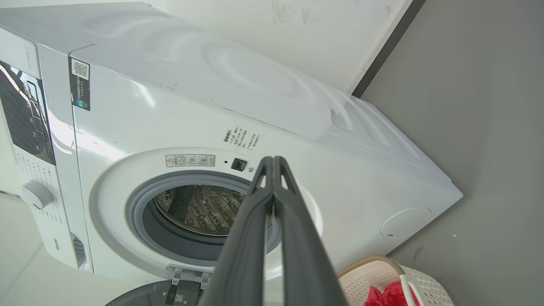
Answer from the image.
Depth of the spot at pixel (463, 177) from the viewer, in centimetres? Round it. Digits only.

46

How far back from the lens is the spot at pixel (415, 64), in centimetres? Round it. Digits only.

69

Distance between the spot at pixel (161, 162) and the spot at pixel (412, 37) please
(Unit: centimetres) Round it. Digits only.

91

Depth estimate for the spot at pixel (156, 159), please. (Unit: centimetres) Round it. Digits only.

35

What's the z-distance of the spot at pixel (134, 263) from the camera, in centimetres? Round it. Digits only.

52

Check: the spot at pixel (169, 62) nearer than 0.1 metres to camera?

No.

